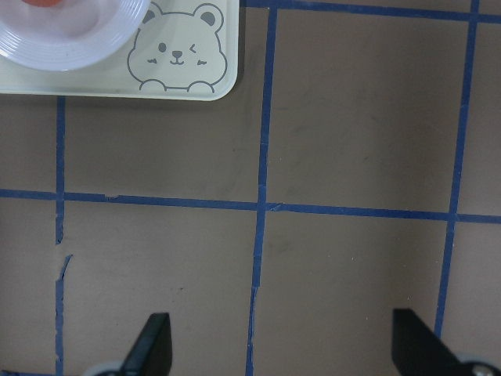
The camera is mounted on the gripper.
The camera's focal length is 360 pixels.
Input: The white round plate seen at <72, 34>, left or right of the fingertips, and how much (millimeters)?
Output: Close to 221 millimeters left.
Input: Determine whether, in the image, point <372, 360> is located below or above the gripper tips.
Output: Point <372, 360> appears below the gripper tips in the image.
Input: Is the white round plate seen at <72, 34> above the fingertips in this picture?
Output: Yes.
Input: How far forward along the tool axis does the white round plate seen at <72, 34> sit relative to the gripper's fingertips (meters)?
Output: I'd say 0.279 meters.
